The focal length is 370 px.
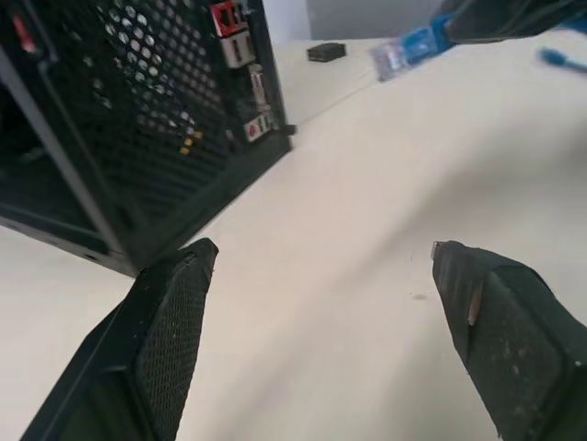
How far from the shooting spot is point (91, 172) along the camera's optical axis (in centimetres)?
18.5

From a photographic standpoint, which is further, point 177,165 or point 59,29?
point 177,165

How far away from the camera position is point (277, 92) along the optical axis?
0.307 m

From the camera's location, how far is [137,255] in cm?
21.9

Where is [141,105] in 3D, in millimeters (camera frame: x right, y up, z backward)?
(-87, 66, -206)

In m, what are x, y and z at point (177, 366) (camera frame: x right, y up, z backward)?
(-0.024, -0.030, -0.074)

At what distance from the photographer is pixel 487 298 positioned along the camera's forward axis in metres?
0.073

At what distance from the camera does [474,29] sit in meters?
0.116

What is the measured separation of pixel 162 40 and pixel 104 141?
0.233 ft

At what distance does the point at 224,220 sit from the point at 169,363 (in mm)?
204

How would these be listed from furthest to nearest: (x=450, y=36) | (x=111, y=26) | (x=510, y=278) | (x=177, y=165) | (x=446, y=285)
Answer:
(x=177, y=165) > (x=111, y=26) > (x=450, y=36) > (x=446, y=285) > (x=510, y=278)

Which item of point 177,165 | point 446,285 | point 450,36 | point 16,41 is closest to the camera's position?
point 446,285

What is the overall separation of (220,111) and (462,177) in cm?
17.6

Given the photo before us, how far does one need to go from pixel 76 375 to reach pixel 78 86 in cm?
16.3

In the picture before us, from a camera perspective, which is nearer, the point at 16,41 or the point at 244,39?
the point at 16,41

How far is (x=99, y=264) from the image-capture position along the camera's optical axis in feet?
0.816

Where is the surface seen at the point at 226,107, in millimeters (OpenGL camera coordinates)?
(-48, 82, -262)

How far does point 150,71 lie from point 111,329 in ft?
0.608

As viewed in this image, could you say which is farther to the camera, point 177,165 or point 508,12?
point 177,165

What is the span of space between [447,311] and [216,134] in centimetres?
20.9

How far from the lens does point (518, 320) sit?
0.064 metres

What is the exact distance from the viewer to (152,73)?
0.209m

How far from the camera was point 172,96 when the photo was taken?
0.223 meters
